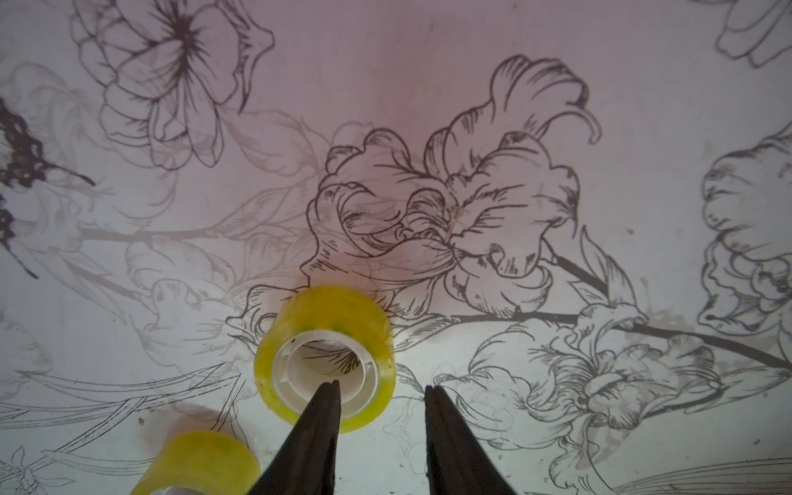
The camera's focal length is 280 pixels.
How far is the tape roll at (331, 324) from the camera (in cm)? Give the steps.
Real size ≈ 4.4 cm
Opposite edges: (259, 345), (394, 368)
Size in the image = √((394 − 259)² + (368 − 345)²) = 137 px
Depth = focal length × real size ÷ size in the image = 280 × 4.4 ÷ 137 = 9.0 cm
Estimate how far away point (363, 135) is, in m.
0.086
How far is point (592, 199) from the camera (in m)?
0.091
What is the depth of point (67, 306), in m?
0.104
